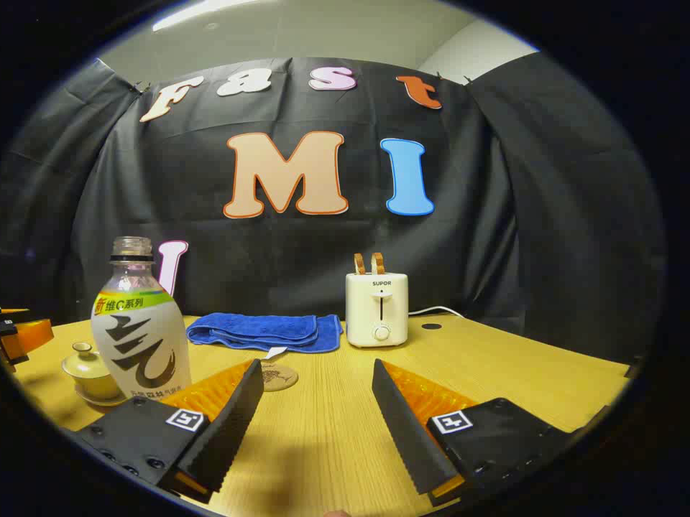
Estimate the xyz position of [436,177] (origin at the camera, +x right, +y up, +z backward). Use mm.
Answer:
(359, 355, -781)

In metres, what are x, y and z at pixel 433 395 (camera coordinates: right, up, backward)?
(0.050, -0.083, -0.096)

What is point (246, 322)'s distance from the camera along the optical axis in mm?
491

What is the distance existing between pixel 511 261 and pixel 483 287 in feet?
0.747

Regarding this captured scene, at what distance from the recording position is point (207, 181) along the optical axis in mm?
630

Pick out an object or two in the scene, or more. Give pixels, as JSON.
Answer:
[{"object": "water bottle", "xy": [139, 327]}, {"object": "teacup", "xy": [91, 372]}]

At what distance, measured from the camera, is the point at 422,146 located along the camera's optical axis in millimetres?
762

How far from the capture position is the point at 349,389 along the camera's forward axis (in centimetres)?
28.6

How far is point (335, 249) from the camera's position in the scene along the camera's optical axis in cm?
72.5

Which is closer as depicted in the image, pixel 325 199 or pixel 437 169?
pixel 325 199

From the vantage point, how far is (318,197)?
691 millimetres

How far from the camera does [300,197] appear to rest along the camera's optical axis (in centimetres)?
67.9

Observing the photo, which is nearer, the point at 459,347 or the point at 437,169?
the point at 459,347

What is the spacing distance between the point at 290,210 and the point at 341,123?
41.9 cm

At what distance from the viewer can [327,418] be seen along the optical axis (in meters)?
0.212

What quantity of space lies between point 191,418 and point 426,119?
1.126m

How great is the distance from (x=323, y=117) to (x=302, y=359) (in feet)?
2.810

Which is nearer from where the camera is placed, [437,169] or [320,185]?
[320,185]
